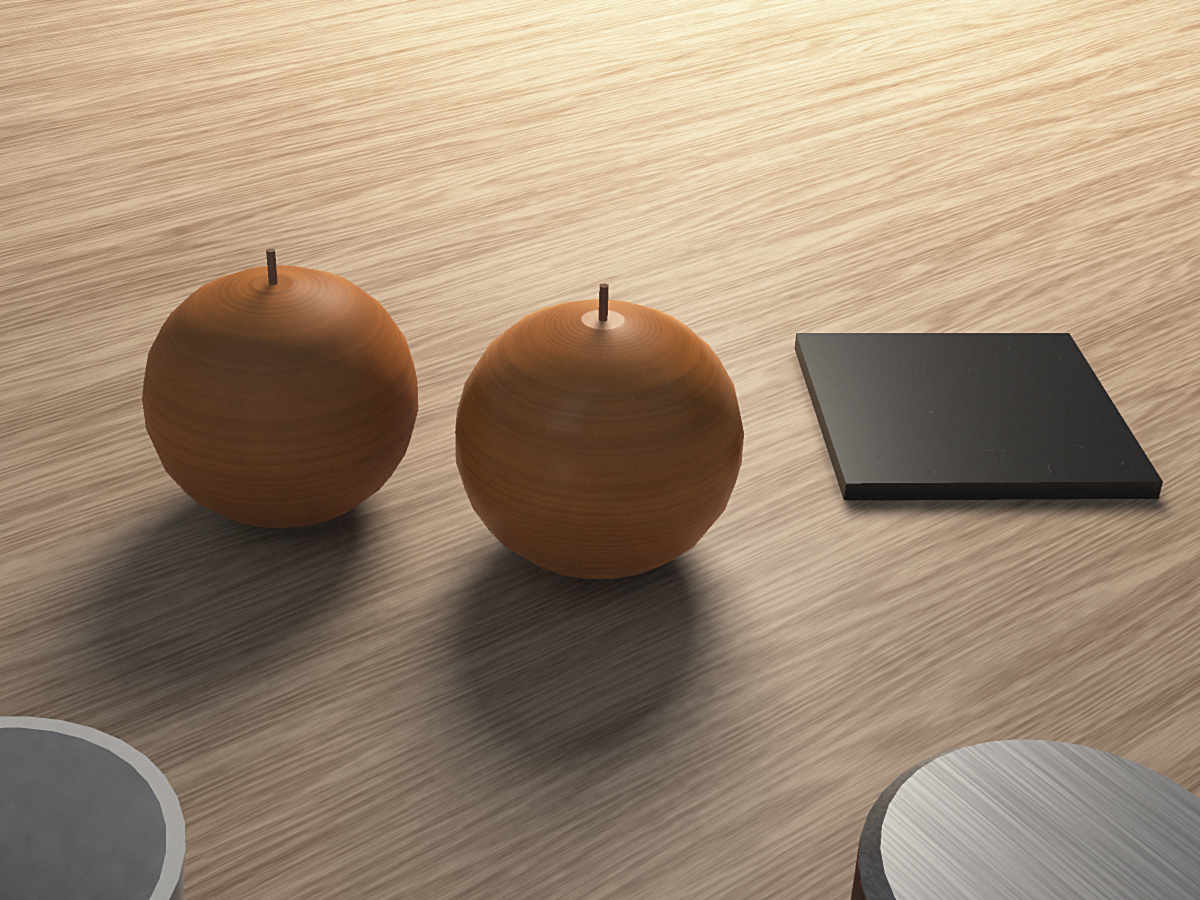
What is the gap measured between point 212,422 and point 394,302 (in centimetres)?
18.0

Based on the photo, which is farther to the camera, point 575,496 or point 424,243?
point 424,243

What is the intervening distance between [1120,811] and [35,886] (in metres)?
0.218

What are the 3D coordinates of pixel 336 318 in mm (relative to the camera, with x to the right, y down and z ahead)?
(-73, -36, 465)

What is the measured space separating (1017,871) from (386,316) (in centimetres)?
24.1

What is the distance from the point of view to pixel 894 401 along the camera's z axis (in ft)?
1.832

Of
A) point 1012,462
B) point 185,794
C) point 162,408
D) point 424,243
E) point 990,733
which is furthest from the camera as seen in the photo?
point 424,243

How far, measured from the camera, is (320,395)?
455 mm

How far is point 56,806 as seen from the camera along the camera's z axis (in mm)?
298

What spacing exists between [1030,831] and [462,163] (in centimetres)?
47.1

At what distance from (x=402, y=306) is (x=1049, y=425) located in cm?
23.7

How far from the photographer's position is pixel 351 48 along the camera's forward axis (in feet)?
2.866

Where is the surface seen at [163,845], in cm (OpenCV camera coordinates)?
(-7.2, 6.5, 27.7)

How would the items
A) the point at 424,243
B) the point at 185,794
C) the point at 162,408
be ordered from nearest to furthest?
1. the point at 185,794
2. the point at 162,408
3. the point at 424,243

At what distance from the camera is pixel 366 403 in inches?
18.22

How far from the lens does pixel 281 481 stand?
0.460 m

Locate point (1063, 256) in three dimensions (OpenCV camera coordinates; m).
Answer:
(0.187, -0.078, 0.677)

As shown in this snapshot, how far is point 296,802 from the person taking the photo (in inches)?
15.69

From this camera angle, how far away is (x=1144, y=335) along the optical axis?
619mm

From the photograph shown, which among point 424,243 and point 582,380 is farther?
point 424,243

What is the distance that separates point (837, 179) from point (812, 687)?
0.354 meters

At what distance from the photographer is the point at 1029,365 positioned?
583 millimetres

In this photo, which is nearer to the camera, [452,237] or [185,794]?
[185,794]
